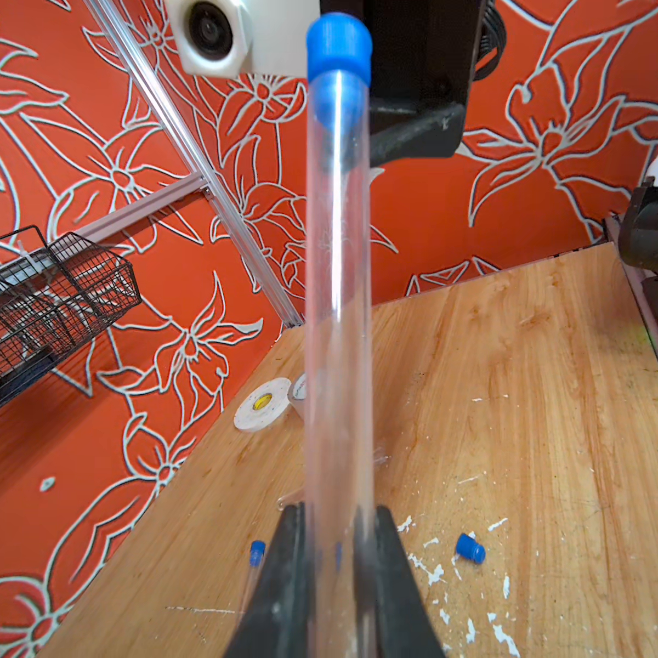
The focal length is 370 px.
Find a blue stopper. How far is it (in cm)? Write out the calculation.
Position in the image: (338, 30)
Edges: (306, 46), (371, 50)
Size in pixels = sqrt((371 - 306)^2 + (50 - 46)^2) = 65 px
Physical size: about 1.5 cm
Distance = focal length * physical size / size in pixels = 370 * 1.5 / 65 = 8.5 cm
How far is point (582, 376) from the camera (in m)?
0.40
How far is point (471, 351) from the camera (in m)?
0.52
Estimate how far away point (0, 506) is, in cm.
49.5
